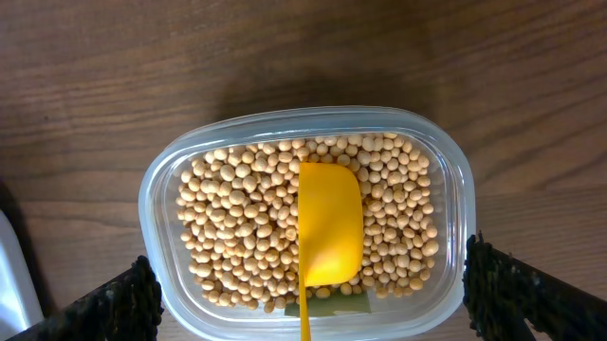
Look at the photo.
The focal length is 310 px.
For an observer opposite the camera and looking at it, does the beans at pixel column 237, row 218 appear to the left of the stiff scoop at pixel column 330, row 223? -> no
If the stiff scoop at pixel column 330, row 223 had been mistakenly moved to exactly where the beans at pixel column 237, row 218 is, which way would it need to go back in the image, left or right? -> right
